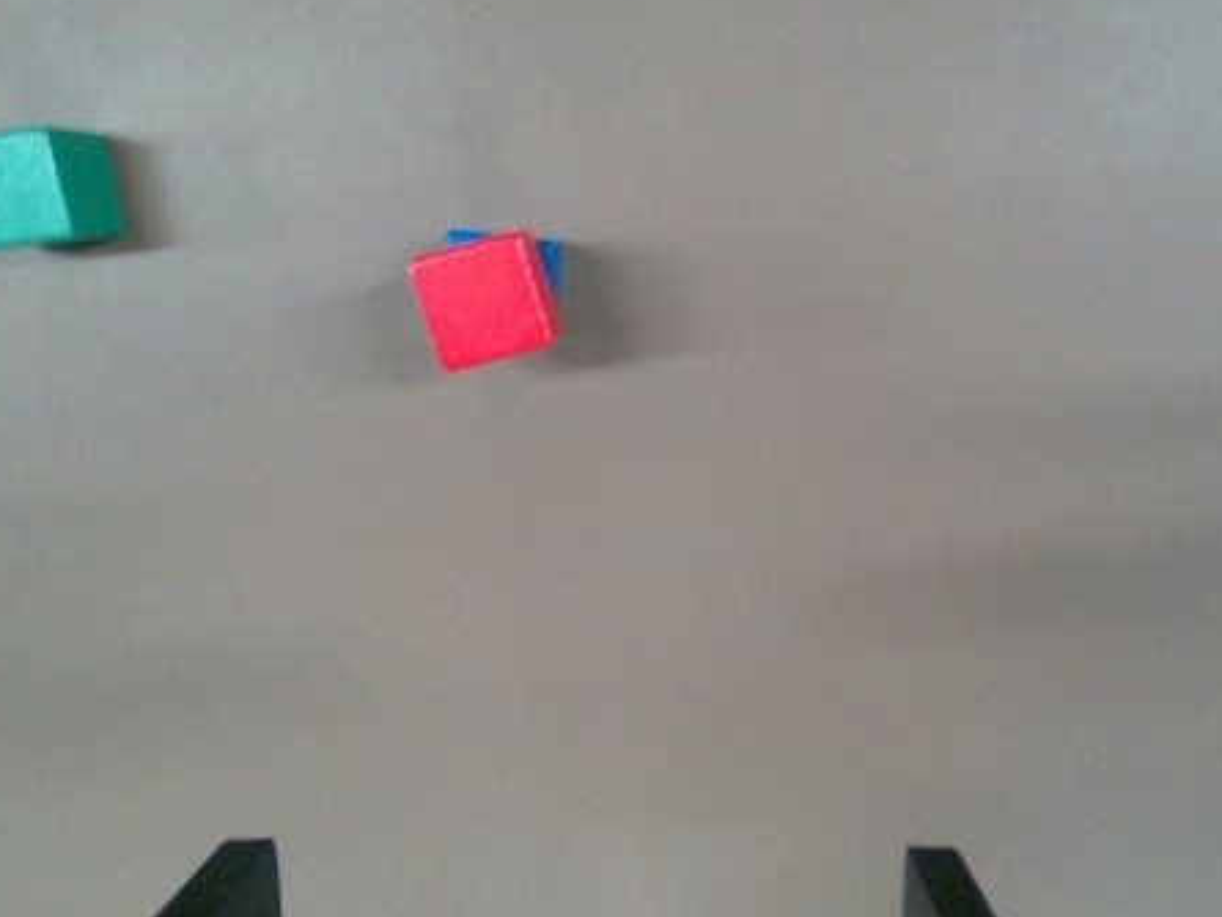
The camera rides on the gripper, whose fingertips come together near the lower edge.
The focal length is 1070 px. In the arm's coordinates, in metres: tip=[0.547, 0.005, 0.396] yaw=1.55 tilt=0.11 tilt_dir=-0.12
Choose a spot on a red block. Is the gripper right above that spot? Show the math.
Red block: pixel (484, 303)
Where the gripper would land: (653, 430)
Offset right in the picture: about -0.068 m
Offset up in the picture: about 0.072 m
Picture right, in the arm's axes = (cos(yaw), sin(yaw)) = (cos(1.55), sin(1.55)) = (0.021, 1.000)
Picture up, in the arm's axes = (-sin(yaw), cos(yaw)) = (-1.000, 0.021)
Move = offset right * picture right + offset up * picture up = -0.068 * (0.021, 1.000) + 0.072 * (-1.000, 0.021) = (-0.073, -0.066) m
Goal = tip + move = (0.547, 0.005) + (-0.073, -0.066) = (0.474, -0.061) m
Length of the move = sqrt((-0.073)^2 + (-0.066)^2) = 0.098 m
Lined up (within 0.02 m)? 0.098 >= 0.02, so no
